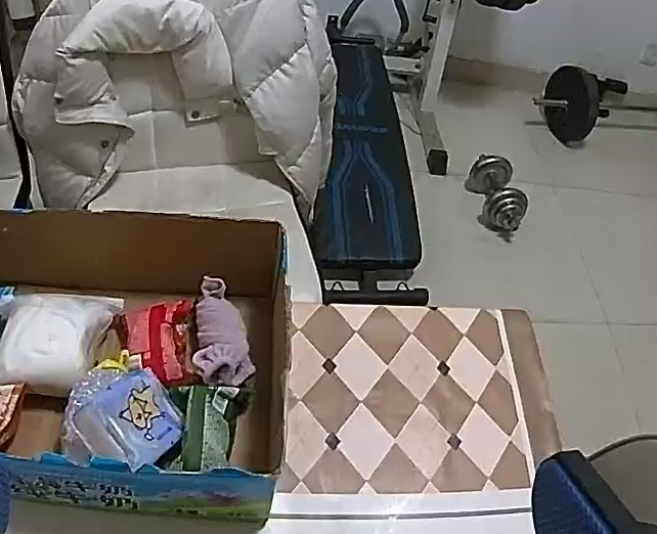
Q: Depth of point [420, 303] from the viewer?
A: Around 60.5 in
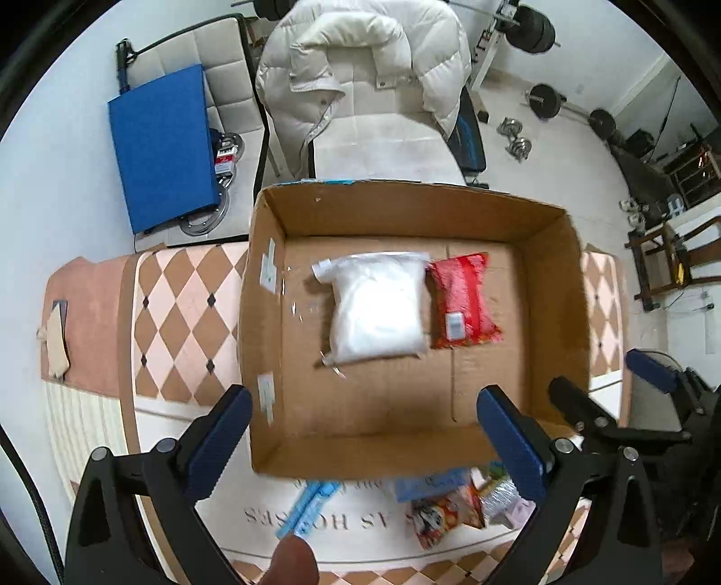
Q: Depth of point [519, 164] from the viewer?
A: Around 45.3 in
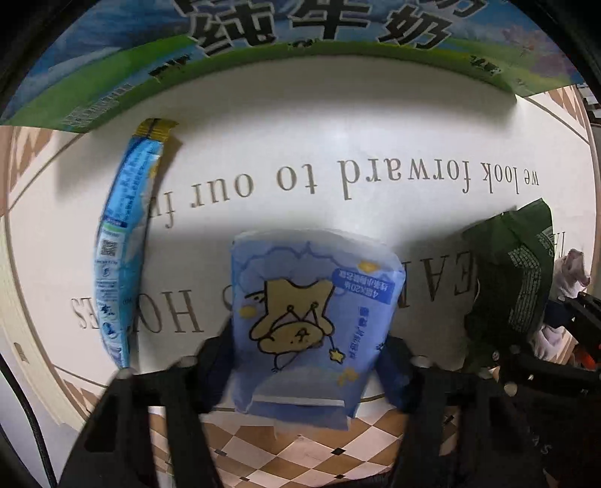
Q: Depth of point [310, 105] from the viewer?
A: Around 3.2 in
